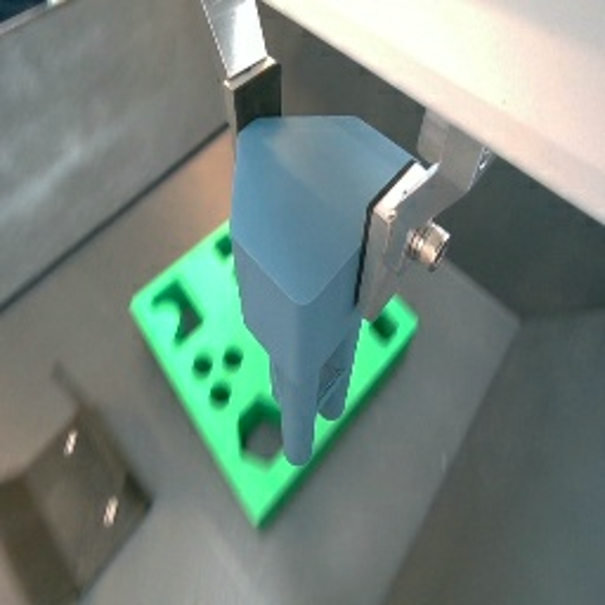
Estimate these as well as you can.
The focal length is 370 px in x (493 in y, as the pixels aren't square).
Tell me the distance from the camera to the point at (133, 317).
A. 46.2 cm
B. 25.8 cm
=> A
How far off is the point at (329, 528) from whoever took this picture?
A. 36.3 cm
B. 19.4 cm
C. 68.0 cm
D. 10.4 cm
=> A
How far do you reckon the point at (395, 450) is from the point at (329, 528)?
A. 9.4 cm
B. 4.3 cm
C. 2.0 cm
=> A
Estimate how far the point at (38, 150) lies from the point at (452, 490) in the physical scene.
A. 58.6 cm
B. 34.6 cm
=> A
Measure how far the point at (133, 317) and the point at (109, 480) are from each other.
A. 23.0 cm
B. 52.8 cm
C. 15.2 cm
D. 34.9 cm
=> C
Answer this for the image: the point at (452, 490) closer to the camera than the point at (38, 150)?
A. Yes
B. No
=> A
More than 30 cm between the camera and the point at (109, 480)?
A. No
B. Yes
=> B
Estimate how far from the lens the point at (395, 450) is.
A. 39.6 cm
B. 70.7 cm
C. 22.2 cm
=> A
